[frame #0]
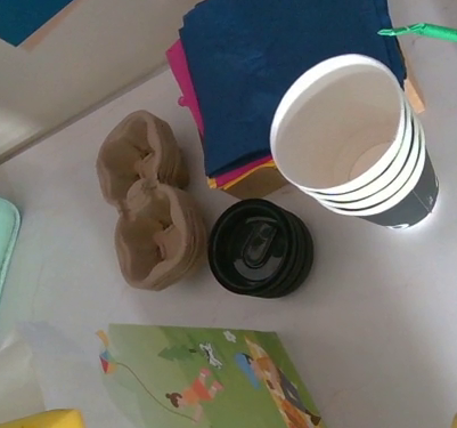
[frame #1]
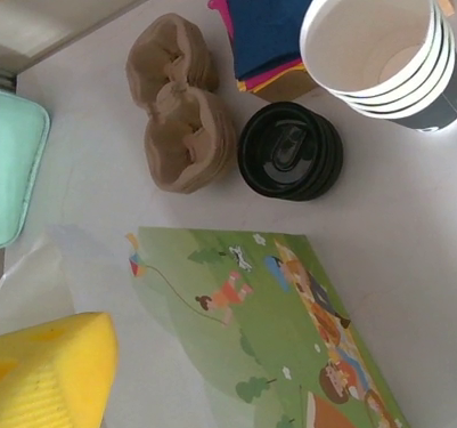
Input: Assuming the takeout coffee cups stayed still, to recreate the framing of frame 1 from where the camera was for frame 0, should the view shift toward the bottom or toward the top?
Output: toward the bottom
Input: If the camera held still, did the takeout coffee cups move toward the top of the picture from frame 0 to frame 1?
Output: yes
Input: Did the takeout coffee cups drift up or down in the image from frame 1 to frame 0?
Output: down
